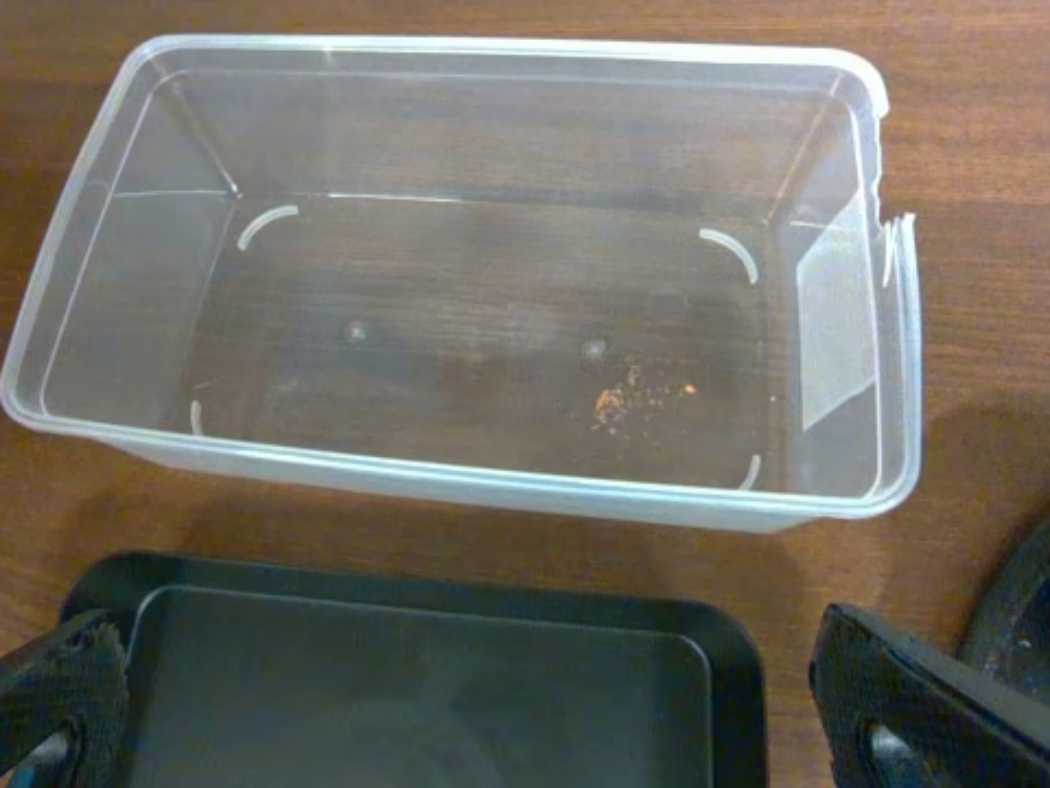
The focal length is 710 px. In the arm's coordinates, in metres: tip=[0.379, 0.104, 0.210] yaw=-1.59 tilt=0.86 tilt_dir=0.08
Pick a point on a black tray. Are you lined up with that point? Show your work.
Black tray: at (320, 679)
Spot straight below the gripper: (529, 680)
Offset right in the image ≈ -0.088 m
Offset up in the image ≈ -0.001 m
Image right, in the arm's axes = (cos(yaw), sin(yaw)) = (cos(-1.59), sin(-1.59)) = (-0.019, -1.000)
Image up, in the arm's axes = (-sin(yaw), cos(yaw)) = (1.000, -0.019)
Move = offset right * image right + offset up * image up = -0.088 * (-0.019, -1.000) + (-0.001) * (1.000, -0.019) = (0.001, 0.088) m
New position = tip + move = (0.379, 0.104) + (0.001, 0.088) = (0.380, 0.192) m
Length of the move = sqrt(0.001^2 + 0.088^2) = 0.088 m
Lined up (within 0.02 m)? 0.088 >= 0.02, so no
